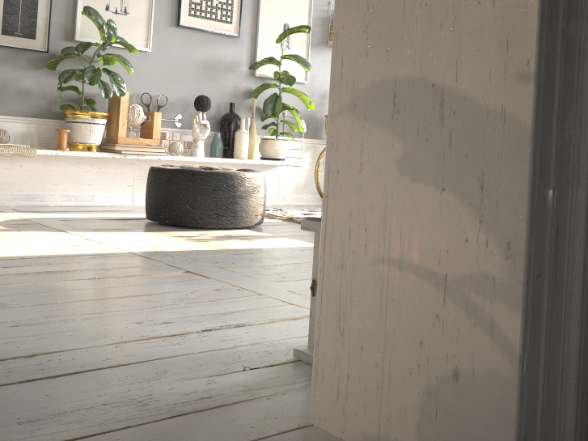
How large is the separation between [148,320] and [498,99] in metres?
1.29

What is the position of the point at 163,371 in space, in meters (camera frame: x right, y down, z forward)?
(-0.27, 0.31, 1.56)

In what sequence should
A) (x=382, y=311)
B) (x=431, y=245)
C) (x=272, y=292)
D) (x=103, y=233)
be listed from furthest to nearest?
(x=103, y=233) > (x=272, y=292) > (x=382, y=311) > (x=431, y=245)

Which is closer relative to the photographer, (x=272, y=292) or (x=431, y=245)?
(x=431, y=245)

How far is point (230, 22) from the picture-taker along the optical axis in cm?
576

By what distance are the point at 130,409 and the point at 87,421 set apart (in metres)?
0.09

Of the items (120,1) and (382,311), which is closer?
(382,311)

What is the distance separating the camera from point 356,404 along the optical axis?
1.22m

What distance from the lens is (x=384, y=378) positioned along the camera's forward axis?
1.17m

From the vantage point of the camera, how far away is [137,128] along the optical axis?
537 cm

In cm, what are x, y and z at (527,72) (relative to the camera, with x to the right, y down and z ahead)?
(32, -20, 95)

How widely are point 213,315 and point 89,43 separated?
3.18m

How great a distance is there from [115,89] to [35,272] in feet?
8.32

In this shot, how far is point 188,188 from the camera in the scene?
410 centimetres

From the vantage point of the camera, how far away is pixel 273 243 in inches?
146

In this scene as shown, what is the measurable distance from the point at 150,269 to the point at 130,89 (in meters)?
2.89

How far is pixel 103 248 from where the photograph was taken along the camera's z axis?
10.6 feet

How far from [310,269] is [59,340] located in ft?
4.52

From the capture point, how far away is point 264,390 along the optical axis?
4.85 ft

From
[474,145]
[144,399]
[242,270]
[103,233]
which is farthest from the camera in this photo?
[103,233]

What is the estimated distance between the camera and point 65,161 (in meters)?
5.09

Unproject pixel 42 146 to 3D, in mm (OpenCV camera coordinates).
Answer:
(-1676, -499, 4826)

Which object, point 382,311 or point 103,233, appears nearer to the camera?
point 382,311
